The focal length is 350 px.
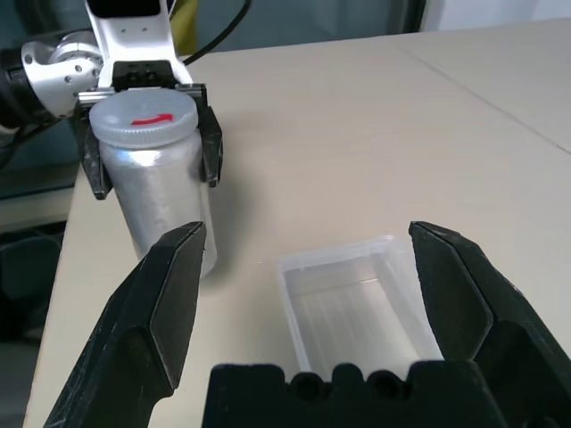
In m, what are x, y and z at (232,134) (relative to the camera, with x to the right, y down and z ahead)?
(-0.067, -0.113, 0.497)

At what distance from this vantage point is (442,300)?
0.10 meters

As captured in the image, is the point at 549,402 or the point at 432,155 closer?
the point at 549,402

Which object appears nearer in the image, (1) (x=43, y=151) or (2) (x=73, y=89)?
(2) (x=73, y=89)

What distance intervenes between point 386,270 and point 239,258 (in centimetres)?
13.0

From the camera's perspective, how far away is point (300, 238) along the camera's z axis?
1.117ft

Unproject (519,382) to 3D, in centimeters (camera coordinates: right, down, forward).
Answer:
(4.9, 3.5, 7.2)

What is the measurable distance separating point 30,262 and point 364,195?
1457mm

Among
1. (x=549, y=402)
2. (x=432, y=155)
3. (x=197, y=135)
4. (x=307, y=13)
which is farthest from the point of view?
(x=307, y=13)

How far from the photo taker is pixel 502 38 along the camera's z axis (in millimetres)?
818

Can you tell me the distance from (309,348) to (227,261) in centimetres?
11.0

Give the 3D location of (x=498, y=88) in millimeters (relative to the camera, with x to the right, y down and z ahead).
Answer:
(378, -217, 601)

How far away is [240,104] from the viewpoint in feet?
1.87

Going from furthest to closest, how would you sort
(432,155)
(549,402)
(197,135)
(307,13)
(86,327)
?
(307,13) → (432,155) → (86,327) → (197,135) → (549,402)

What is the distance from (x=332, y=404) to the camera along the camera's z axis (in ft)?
0.18

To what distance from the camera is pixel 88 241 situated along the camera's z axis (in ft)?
1.12

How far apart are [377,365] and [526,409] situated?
0.609 ft

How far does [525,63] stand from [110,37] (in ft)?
2.54

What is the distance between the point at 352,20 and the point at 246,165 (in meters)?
1.45

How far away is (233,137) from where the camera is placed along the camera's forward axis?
0.49 m

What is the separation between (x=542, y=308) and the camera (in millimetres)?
274

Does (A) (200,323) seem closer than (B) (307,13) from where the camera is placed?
Yes

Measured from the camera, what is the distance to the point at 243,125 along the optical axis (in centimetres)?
51.5
